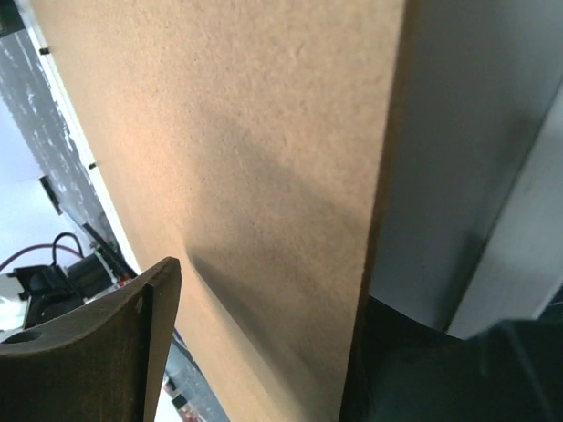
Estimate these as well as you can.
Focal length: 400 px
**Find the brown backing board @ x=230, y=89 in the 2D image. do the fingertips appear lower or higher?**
lower

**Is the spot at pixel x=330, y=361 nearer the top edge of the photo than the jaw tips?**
no

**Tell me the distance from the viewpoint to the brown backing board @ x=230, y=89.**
84 millimeters

